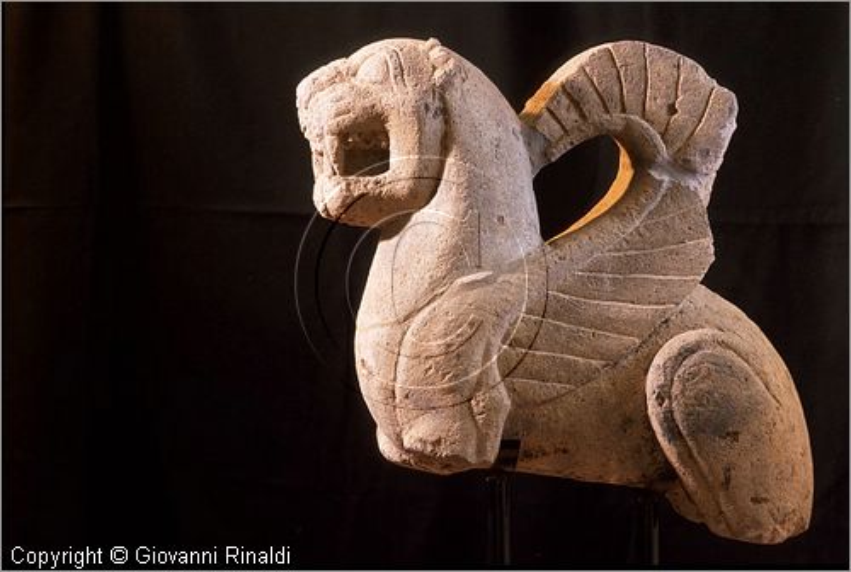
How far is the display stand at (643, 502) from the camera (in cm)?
194.5
